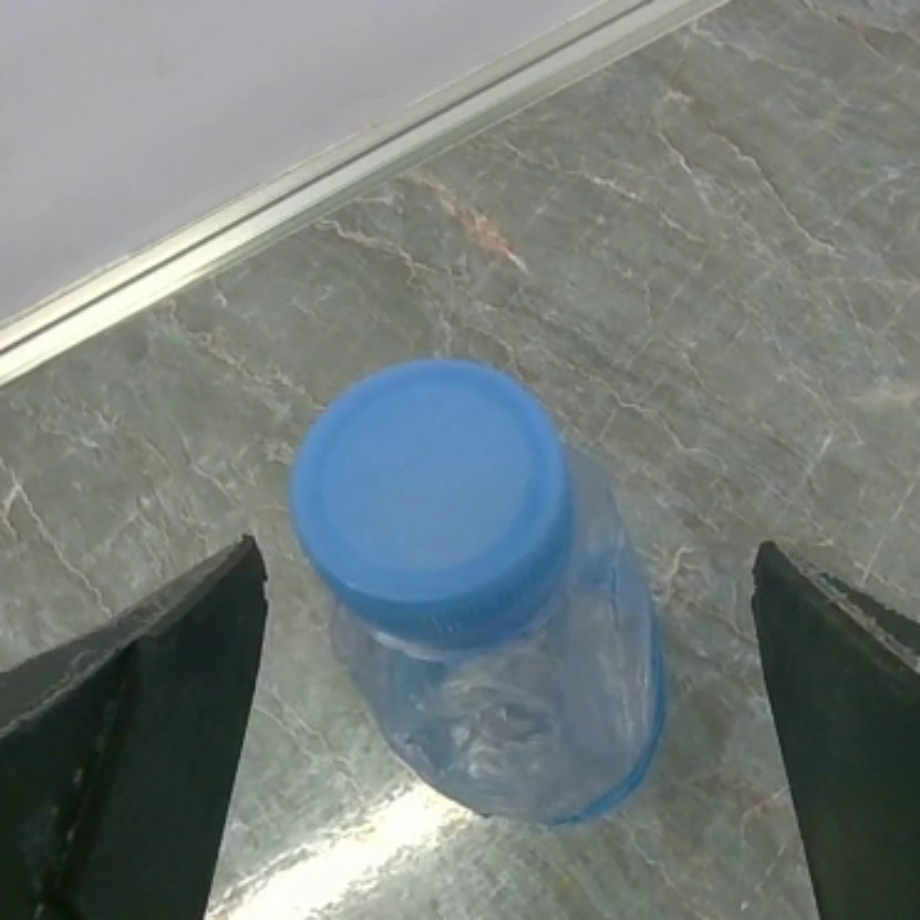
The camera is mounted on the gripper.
**Question:** Tell me the sideways distance I'd have to cover to line up with the blue-labelled bottle. Measure in mm. Return JSON. Use signs: + is right.
**Answer:** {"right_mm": -4}

**Question:** Where is the blue cap left-right relative to the gripper fingers, and how far in mm? Return JSON. Count right as positive.
**Answer:** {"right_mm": -8}

**Question:** What depth does the camera see the blue-labelled bottle at in mm? Return JSON.
**Answer:** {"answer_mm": 106}

**Question:** how far away is the blue cap from the camera in this shot
Measure in mm. Return JSON.
**Answer:** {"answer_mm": 108}

